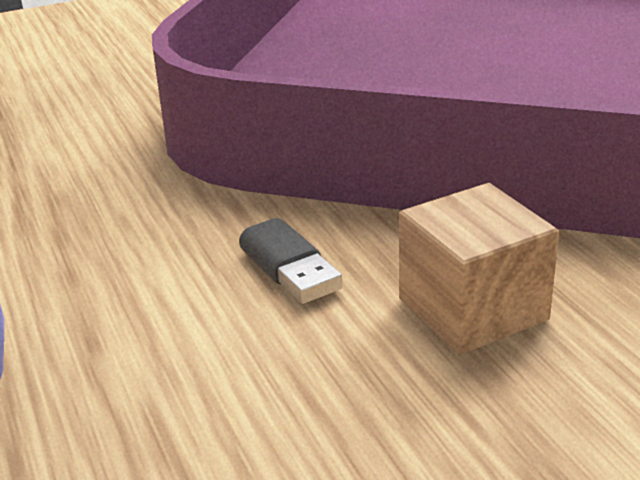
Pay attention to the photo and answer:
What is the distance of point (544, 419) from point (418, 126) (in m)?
0.093

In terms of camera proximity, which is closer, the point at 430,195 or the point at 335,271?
the point at 335,271

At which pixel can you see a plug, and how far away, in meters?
[290,260], 0.247 meters

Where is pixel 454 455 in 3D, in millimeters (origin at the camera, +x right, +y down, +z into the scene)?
(27, 44, 197)

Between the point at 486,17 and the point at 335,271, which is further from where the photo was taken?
the point at 486,17

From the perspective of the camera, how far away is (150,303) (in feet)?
0.808

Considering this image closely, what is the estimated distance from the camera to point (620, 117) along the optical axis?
246mm

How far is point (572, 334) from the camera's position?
0.749 ft

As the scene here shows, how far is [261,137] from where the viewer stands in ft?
0.923

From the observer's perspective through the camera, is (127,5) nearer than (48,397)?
No

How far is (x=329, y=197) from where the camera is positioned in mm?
285

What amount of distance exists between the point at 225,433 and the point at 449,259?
61mm

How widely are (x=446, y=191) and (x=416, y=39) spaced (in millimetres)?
132

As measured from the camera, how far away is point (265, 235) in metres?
0.256

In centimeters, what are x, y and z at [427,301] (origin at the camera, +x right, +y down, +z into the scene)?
(2.5, 1.5, 22.9)

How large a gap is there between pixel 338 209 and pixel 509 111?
2.28 inches

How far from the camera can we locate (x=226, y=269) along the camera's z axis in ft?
0.846

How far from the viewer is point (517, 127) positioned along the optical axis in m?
0.256
